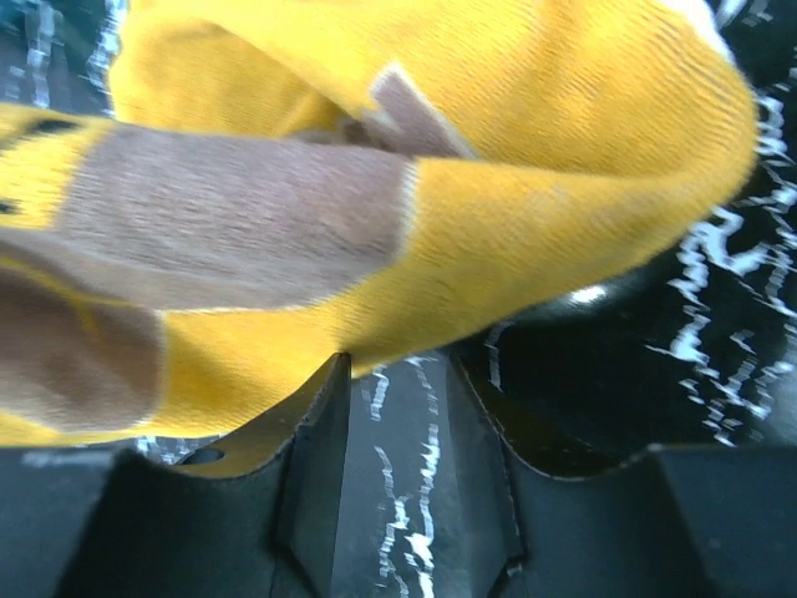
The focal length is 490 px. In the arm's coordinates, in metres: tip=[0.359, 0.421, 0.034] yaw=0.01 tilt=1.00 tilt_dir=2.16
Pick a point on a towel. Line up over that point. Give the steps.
Towel: pixel (366, 180)
Spot straight below the gripper: (397, 367)
Error right in the image: about 0.016 m (measured in the arm's xy plane; from this camera angle, the point appears left of the landing spot)
Error up in the image: about 0.051 m
Image right, in the arm's axes = (cos(yaw), sin(yaw)) = (cos(0.01), sin(0.01)) = (1.000, 0.010)
Image up, in the arm's axes = (-sin(yaw), cos(yaw)) = (-0.010, 1.000)
Move = error right * image right + error up * image up = 0.016 * (1.000, 0.010) + 0.051 * (-0.010, 1.000) = (0.015, 0.051) m
Goal = tip + move = (0.359, 0.421) + (0.015, 0.051) = (0.374, 0.472) m
Distance to move = sqrt(0.015^2 + 0.051^2) = 0.053 m
Lined up before moving (within 0.02 m)? 0.053 >= 0.02, so no
